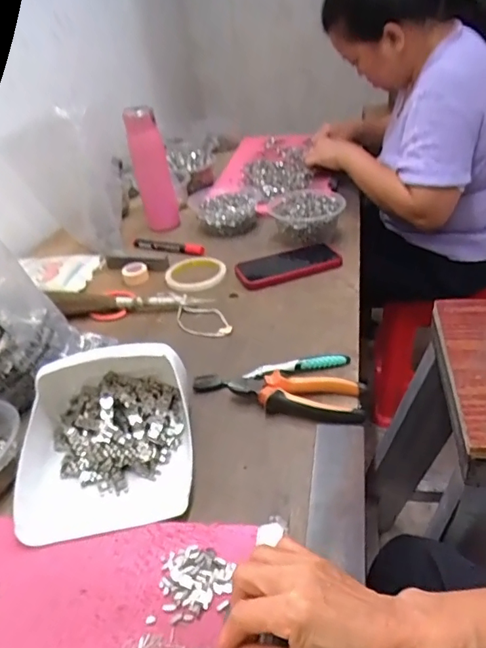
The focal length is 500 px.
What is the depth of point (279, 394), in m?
0.551
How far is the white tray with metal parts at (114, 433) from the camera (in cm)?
48.1
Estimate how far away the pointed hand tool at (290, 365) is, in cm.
60.4
